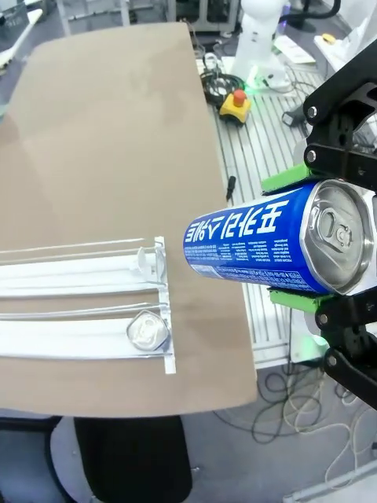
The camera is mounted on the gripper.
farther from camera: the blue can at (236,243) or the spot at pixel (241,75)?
spot at pixel (241,75)
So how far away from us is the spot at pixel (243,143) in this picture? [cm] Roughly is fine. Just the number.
81
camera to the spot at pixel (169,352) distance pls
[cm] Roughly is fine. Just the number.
46
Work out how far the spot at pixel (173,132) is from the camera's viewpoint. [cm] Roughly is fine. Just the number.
63
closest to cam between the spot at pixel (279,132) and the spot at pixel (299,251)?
spot at pixel (299,251)
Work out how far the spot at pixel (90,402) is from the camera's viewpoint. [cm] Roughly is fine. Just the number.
42
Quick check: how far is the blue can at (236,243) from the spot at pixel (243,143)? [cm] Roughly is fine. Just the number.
74
